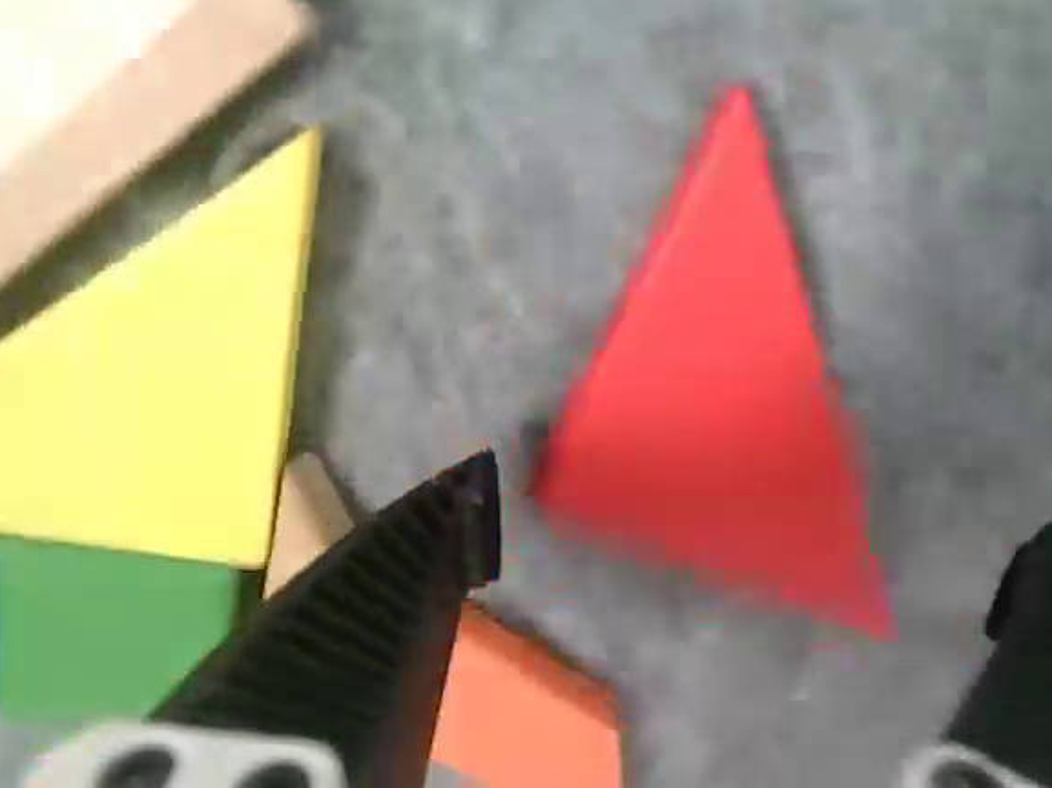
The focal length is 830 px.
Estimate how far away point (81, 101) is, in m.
0.11
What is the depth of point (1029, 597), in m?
0.10
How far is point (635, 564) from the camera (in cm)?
14.7
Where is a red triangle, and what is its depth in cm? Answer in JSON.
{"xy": [713, 385], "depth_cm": 12.2}
